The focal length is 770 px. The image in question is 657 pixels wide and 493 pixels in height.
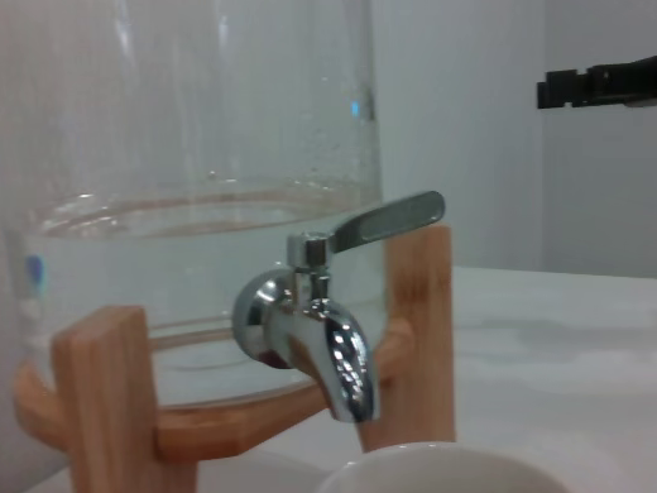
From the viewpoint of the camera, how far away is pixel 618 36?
1.065m

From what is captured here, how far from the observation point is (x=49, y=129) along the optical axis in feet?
0.900

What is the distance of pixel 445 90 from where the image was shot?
874mm

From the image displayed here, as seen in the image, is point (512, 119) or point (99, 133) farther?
point (512, 119)

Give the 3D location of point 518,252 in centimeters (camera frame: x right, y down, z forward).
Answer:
(27.3, 0.8, 111.6)

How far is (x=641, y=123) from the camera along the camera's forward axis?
1087mm

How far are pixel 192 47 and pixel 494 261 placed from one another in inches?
32.99

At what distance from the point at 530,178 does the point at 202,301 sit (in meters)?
0.941

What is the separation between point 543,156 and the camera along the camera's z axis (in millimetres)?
1165

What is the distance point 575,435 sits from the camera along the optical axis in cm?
43.7

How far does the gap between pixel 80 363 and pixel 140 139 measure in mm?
84

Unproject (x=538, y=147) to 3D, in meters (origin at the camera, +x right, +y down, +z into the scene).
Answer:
(0.310, -0.146, 1.148)

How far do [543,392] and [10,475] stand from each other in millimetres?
319

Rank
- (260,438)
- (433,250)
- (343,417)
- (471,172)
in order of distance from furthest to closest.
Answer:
(471,172) > (433,250) > (260,438) > (343,417)

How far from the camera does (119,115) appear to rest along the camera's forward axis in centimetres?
26.1

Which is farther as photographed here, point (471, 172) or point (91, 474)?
point (471, 172)

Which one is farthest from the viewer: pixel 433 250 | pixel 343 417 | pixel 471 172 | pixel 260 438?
pixel 471 172

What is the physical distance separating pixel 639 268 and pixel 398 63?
55.9 cm

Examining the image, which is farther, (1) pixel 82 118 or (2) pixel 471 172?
(2) pixel 471 172

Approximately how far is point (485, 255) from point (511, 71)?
9.80 inches

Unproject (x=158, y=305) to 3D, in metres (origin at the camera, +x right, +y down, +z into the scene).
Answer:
(-0.057, 0.020, 0.255)

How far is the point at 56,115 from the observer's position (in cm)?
27.1

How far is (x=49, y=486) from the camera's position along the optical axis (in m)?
0.410
